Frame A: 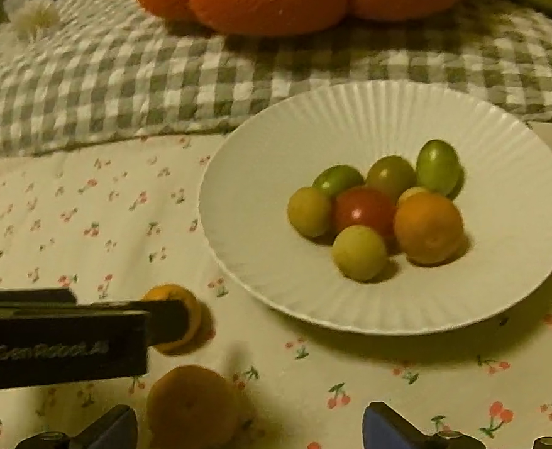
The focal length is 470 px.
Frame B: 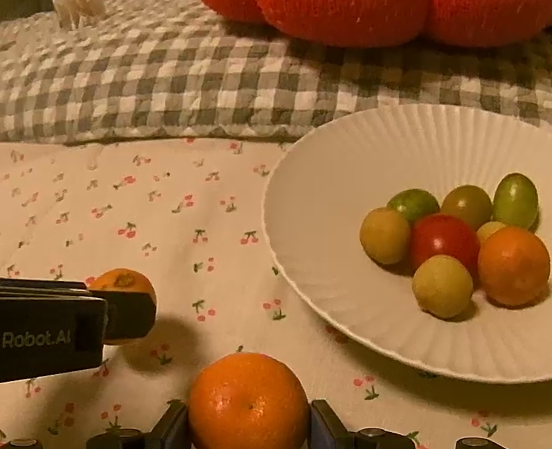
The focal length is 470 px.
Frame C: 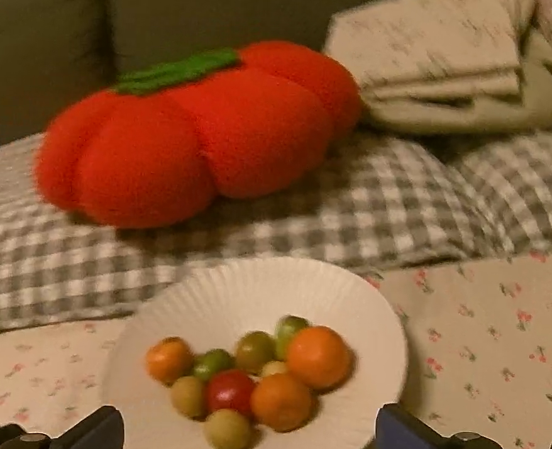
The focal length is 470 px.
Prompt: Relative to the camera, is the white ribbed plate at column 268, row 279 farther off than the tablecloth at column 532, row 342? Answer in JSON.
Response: {"value": true}

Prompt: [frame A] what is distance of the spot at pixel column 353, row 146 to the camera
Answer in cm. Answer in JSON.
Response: {"value_cm": 31.4}

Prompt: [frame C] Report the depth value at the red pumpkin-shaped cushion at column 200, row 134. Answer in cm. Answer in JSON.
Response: {"value_cm": 39.8}

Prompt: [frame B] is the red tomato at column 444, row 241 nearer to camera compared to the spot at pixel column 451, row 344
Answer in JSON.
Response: {"value": false}

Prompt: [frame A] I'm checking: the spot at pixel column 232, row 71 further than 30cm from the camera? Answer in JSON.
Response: {"value": true}

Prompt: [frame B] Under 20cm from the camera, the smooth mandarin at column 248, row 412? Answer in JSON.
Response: {"value": true}

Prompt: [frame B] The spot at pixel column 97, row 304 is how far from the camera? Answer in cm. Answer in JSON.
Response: {"value_cm": 11.5}

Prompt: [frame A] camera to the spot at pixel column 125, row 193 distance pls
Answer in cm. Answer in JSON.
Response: {"value_cm": 34.6}

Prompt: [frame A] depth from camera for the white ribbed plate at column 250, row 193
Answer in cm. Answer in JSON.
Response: {"value_cm": 28.2}

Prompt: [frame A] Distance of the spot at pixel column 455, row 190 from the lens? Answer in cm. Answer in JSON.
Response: {"value_cm": 27.7}

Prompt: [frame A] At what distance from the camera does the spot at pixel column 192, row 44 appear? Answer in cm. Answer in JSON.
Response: {"value_cm": 39.9}

